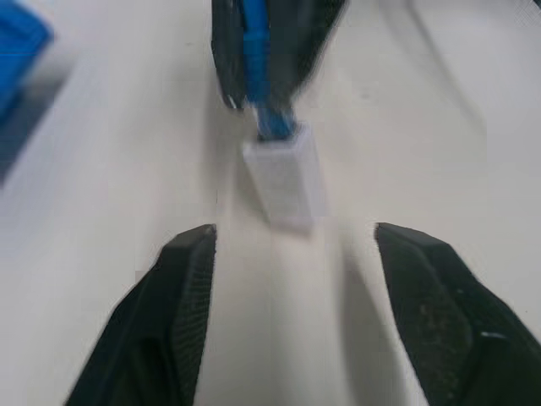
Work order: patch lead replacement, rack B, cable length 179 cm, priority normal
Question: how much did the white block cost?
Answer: I can't tell the price of the white block from a photo.

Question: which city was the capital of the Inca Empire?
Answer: Cusco

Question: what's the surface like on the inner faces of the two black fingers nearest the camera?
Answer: They look textured, with a fine ridged or grid-like grip pattern.

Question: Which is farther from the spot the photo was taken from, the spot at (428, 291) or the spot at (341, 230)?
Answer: spot at (341, 230)

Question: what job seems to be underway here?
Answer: It looks like a cable is being plugged into, or pulled out of, a small white block.

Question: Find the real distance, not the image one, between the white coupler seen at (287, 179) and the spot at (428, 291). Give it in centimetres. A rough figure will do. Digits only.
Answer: 5

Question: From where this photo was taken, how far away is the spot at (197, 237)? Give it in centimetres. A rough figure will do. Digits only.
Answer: 8

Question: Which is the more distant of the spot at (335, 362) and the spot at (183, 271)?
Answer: spot at (335, 362)

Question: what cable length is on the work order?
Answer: 179 cm

